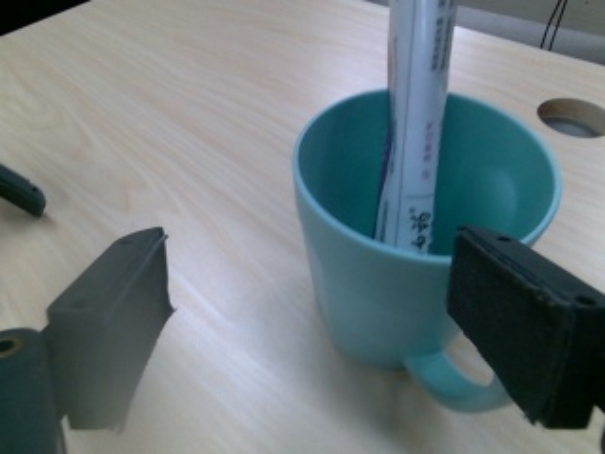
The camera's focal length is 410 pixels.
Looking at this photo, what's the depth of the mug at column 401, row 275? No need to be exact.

The camera is 13 centimeters from the mug at column 401, row 275.

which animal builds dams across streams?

The beaver

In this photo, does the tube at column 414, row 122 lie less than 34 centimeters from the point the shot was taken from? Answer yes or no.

yes

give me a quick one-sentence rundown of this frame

A teal mug with a white printed tube standing in it sits on a light wood-look table, with dark gripper fingers on either side of the view.

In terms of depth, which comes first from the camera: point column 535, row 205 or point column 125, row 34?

Looks like point column 535, row 205.

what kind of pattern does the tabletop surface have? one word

Woodgrain

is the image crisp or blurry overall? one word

Blurry

